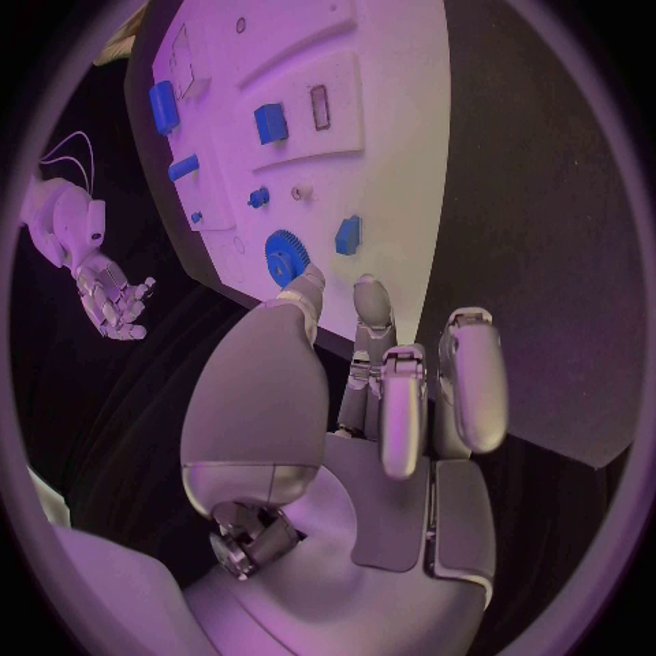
**depth of the blue gear
In inches, please.**
It's about 7.2 in away.

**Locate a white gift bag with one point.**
There isn't a white gift bag in this view.

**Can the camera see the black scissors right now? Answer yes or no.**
no

**small blue block visible? Answer yes or no.**
yes

